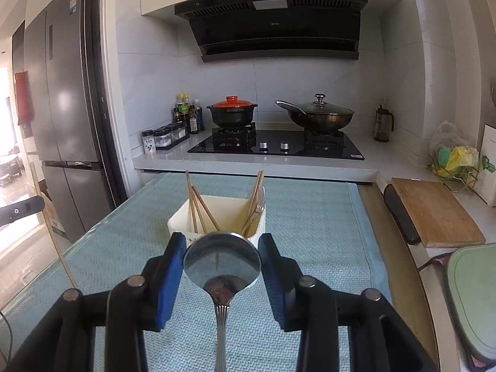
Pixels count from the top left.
in this photo, which way does the fridge at [66, 89] have to slide to end up at the metal spoon at [222, 261]: right or left? Right
Please say whether the red-lidded pot at [232, 111] is too wide for gripper fingers that open to 100 mm. Reply YES or NO. YES
In the photo, does the wok at [319, 115] lie right or left of the holder at [180, 222]? Right
To reach the wok at [319, 115], which is stationary, would the holder at [180, 222] move closer to the camera or farther from the camera? Farther
vertically in the picture, does the metal spoon at [222, 261] go down or up to reach the red-lidded pot at [232, 111]? Up
Horizontally in the photo, is the path from the red-lidded pot at [232, 111] to the wok at [319, 115] to the right or to the left? Right
Versus the holder at [180, 222], is the fridge at [66, 89] closer or farther in camera depth? Farther
